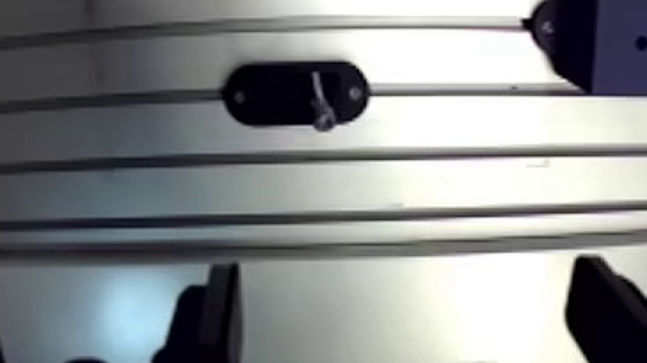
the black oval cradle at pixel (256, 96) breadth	4 centimeters
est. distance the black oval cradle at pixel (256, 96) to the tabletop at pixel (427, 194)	15 centimeters
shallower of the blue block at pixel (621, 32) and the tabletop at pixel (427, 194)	The blue block
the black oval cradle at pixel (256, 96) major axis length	11 centimeters
